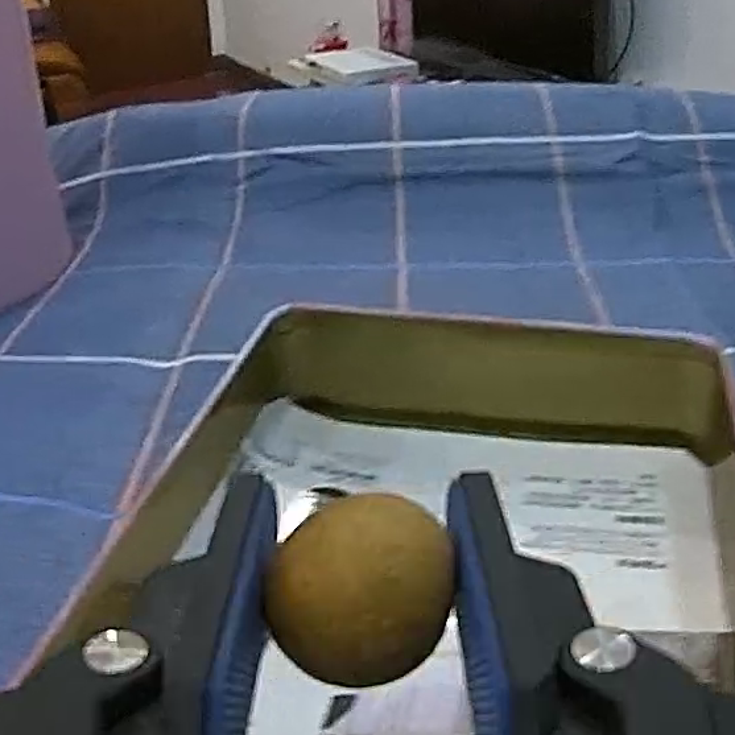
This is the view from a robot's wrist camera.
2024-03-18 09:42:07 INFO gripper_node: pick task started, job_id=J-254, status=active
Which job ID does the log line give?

The log line gives the job ID J-254.

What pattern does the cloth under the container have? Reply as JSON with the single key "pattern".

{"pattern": "checked"}

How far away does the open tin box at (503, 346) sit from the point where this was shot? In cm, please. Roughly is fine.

26

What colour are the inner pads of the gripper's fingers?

Dark blue

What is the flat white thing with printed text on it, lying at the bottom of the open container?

It looks like a sheet of printed paper.

